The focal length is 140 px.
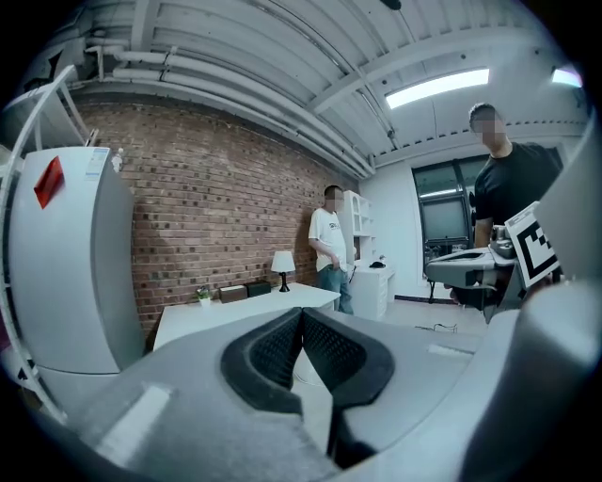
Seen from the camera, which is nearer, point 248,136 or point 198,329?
point 198,329

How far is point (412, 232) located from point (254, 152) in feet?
9.479

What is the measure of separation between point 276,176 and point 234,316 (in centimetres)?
138.4

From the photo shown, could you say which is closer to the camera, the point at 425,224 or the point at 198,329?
the point at 198,329

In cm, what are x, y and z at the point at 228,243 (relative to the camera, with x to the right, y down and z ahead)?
(-60.7, 3.9, 111.2)

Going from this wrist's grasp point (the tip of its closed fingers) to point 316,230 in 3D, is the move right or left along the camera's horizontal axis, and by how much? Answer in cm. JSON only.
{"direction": "right", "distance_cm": 15.1}

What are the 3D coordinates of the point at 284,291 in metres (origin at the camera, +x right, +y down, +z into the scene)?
(-0.147, 0.477, 1.237)

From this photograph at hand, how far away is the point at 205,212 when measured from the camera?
1000 millimetres

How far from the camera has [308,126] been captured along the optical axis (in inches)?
58.86

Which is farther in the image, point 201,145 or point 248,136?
point 248,136

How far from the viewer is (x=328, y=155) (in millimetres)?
2043

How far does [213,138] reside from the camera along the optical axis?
1026 mm

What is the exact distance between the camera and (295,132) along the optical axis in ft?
5.030

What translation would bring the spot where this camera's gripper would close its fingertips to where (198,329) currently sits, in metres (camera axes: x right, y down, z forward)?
(-0.537, 0.413, 0.456)

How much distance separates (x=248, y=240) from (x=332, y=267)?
0.865m

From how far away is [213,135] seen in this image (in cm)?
102.4

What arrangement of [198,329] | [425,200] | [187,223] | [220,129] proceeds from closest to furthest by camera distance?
[198,329]
[187,223]
[220,129]
[425,200]

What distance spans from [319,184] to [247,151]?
3.609 feet

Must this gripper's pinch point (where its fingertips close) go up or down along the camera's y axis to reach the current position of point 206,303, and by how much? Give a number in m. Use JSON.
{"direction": "down", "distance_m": 0.395}

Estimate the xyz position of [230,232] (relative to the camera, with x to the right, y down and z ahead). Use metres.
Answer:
(-0.593, -0.057, 1.136)

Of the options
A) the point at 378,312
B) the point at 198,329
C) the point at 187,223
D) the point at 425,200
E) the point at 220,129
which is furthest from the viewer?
the point at 425,200

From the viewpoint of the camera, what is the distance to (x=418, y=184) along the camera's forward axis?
2387 mm

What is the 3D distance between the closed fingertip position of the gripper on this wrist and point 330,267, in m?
1.377

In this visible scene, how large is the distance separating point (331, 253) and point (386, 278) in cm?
114.7

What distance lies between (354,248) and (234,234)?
1.626 m

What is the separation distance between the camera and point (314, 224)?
4.726 feet

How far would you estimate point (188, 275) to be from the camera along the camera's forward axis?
0.882 m
